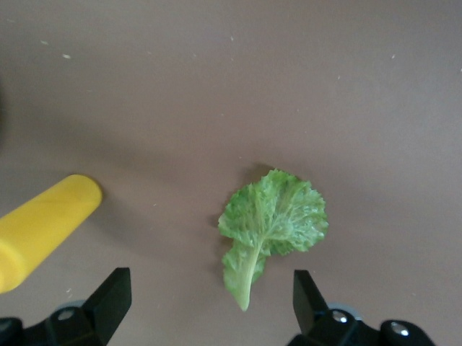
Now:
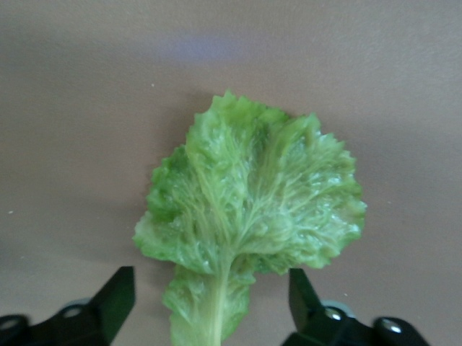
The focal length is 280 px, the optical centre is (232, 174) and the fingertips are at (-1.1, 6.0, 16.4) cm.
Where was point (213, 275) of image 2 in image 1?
[253, 248]
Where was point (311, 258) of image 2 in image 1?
[299, 245]
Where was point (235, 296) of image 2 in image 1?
[258, 262]
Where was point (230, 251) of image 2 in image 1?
[263, 237]
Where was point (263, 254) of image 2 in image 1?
[277, 240]
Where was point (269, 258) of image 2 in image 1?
[278, 245]
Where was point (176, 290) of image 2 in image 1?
[231, 253]
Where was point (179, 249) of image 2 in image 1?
[238, 233]
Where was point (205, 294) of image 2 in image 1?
[246, 257]
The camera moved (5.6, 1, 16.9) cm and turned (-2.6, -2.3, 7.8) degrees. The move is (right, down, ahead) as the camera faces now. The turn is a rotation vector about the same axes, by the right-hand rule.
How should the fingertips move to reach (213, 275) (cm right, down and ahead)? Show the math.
In image 1: (253, 248)
Lens distortion: small
Corrected for the turn = (253, 248) rotated by (2.6, 2.3, -7.8) degrees = (273, 231)
Parallax in x = 273 − 213 = 60 px
Pixels from centre = 273 − 232 = 41 px
Depth = (focal length × move right − pixels from centre × move ahead) ÷ parallax = (280 × 5.6 − 41 × 16.9) ÷ 60 = (1568 − 692.9) ÷ 60 = 875.1 ÷ 60 = 14.6 cm
Right of the camera = (x − centre x) × depth ÷ focal length = (213 − 232) × 14.6 ÷ 280 = -1.0 cm
Down from the camera = (y − centre y) × depth ÷ focal length = (275 − 174) × 14.6 ÷ 280 = 5.3 cm
From the fingertips = (right, down, depth) − fingertips = (-1.0, 5.3, 14.6) − (-1.1, 6.0, 16.4) = (0.1, -0.7, -1.8) cm
Would closing now pinch that exact spot? yes
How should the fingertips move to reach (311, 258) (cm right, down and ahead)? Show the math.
In image 1: (299, 245)
Lens distortion: small
Corrected for the turn = (299, 245) rotated by (2.6, 2.3, -7.8) degrees = (318, 222)
Parallax in y = 222 − 258 = -36 px
Pixels from centre = 222 − 174 = 48 px
Depth = (focal length × move down − pixels from centre × move ahead) ÷ parallax = (280 × 1 − 48 × 16.9) ÷ (-36) = (280 − 811.2) ÷ (-36) = -531.2 ÷ (-36) = 14.8 cm
Right of the camera = (x − centre x) × depth ÷ focal length = (311 − 232) × 14.8 ÷ 280 = 4.2 cm
Down from the camera = (y − centre y) × depth ÷ focal length = (258 − 174) × 14.8 ÷ 280 = 4.4 cm
From the fingertips = (right, down, depth) − fingertips = (4.2, 4.4, 14.8) − (-1.1, 6.0, 16.4) = (5.3, -1.6, -1.6) cm
Would closing now pinch that exact spot? no
